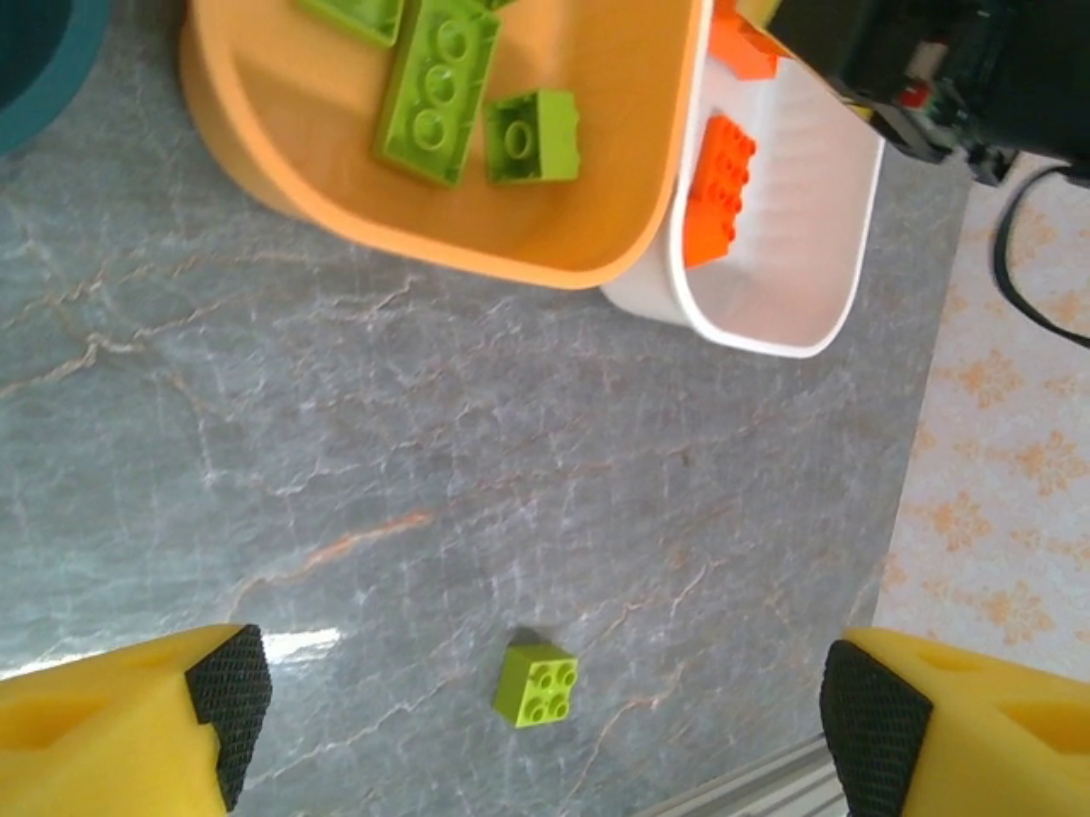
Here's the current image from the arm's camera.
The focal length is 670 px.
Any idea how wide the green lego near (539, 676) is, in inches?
roughly 1.4 in
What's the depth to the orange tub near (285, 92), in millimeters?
roughly 211 mm
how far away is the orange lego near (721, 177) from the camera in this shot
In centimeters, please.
roughly 35.2 cm
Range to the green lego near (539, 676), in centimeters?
roughly 30.9 cm
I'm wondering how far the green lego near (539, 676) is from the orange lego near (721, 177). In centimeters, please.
roughly 26.7 cm
